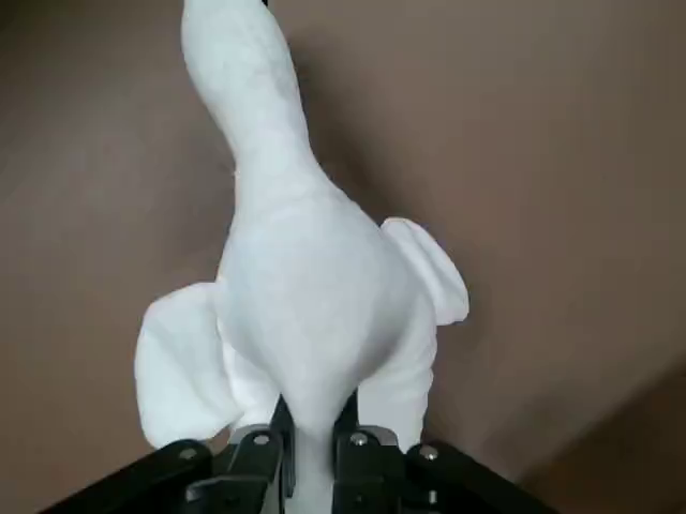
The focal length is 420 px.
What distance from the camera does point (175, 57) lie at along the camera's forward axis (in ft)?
0.89

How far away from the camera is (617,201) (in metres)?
0.27

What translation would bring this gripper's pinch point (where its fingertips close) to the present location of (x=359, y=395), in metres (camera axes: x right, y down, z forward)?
(0.015, -0.001, 0.008)

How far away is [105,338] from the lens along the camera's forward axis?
0.914 feet

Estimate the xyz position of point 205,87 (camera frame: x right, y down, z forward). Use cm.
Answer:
(-5.8, -7.1, 17.1)

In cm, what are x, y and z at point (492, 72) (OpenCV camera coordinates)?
(9.7, -12.2, 27.0)

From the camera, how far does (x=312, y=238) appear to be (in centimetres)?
15.6

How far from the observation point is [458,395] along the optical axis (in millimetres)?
278

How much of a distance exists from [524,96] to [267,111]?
0.19m

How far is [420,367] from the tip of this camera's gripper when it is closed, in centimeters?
4.4

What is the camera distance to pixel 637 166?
27.1 centimetres

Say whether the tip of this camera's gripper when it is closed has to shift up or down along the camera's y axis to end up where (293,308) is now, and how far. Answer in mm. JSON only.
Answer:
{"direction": "up", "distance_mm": 37}

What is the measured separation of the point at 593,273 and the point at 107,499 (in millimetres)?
289

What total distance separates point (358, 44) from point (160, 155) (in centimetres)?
15.0

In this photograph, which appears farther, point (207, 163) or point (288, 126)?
point (207, 163)

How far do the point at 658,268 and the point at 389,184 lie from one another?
188 mm

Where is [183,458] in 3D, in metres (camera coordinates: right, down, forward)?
(-0.039, 0.049, 0.100)

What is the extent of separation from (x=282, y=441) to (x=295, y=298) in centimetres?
5.2

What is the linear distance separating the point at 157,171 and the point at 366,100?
0.481 feet

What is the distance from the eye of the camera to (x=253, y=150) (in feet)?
0.54

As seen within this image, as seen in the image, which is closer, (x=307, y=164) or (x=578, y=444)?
(x=307, y=164)

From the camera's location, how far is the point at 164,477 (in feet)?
0.31

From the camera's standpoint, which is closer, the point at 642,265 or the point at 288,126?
the point at 288,126

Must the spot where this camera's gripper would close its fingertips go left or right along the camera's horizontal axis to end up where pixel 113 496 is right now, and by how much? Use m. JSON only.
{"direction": "left", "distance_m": 0.041}

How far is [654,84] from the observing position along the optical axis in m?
0.27
